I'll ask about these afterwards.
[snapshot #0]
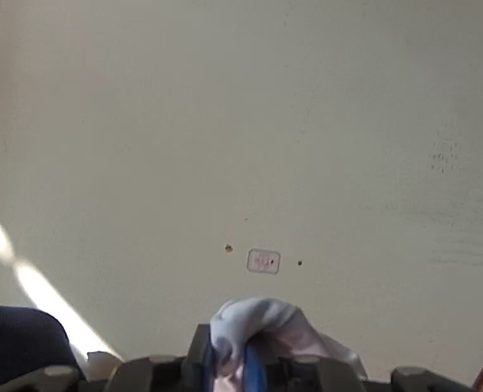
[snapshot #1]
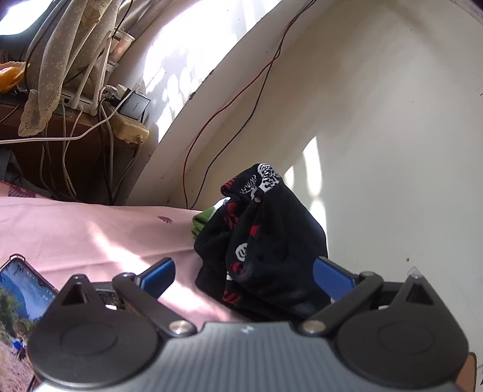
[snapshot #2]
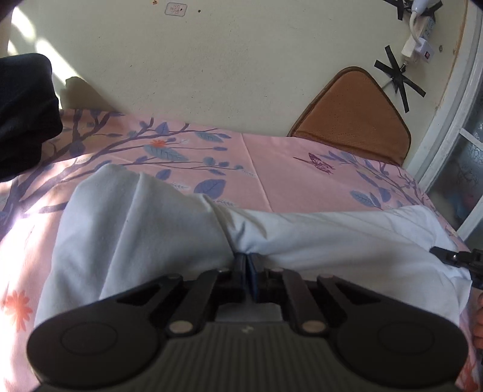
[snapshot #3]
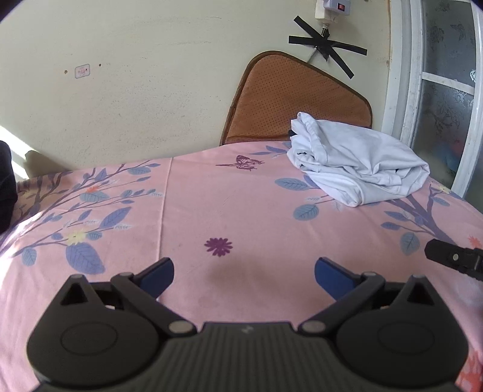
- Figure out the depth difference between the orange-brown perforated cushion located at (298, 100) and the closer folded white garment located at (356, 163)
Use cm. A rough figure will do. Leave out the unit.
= 13
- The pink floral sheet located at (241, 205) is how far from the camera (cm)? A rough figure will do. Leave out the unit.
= 28
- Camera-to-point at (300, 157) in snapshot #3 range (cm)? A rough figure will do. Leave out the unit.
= 34
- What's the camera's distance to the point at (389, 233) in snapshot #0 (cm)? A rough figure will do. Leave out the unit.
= 52
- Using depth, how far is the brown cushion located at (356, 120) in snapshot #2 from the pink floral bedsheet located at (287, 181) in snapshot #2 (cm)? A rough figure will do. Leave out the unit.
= 29
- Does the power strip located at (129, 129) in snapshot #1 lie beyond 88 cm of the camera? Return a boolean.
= False
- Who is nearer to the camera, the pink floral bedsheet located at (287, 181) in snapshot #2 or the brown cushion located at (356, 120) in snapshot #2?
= pink floral bedsheet
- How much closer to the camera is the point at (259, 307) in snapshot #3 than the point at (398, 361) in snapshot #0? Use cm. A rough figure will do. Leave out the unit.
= 37
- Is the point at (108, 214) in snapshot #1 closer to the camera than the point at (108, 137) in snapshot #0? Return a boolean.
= True
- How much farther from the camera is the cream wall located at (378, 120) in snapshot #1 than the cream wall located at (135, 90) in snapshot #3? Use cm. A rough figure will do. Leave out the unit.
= 5
